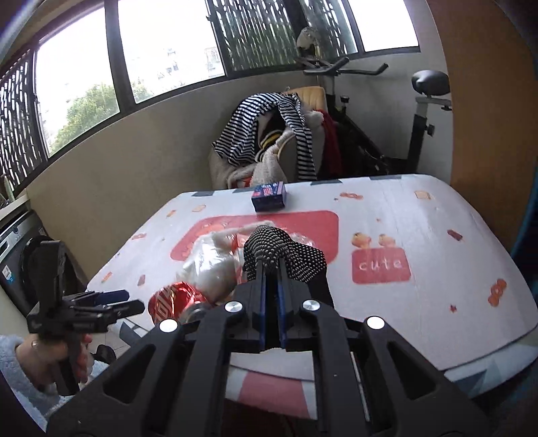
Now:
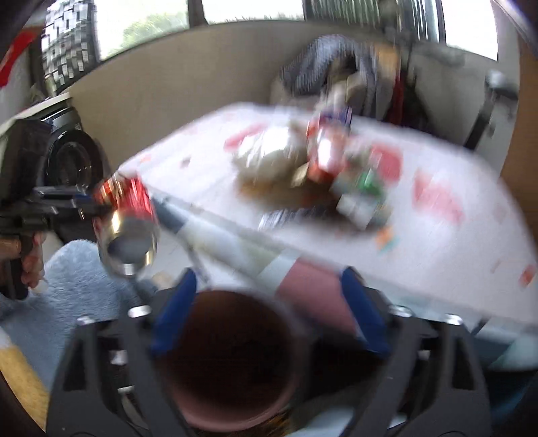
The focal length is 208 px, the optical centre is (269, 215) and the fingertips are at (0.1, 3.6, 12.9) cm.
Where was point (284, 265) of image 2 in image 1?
[238, 379]
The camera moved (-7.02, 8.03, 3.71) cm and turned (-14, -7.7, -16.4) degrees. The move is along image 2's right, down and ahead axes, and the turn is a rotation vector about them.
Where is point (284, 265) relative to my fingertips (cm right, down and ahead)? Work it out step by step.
Same point in image 1: (238, 379)
Lens distortion: too large to triangulate
Depth by eye ≈ 19.4 cm
Right of the camera = (x − centre x) × depth ÷ focal length = (284 − 269) × 19.4 ÷ 208 = 1.4 cm
Down from the camera = (y − centre y) × depth ÷ focal length = (265 − 215) × 19.4 ÷ 208 = 4.7 cm
From the fingertips = (right, down, depth) − fingertips = (1.4, 4.7, 19.4) − (0.1, 3.6, 12.9) = (1.3, 1.1, 6.5) cm
If I closed now, would that point be between the fingertips? no
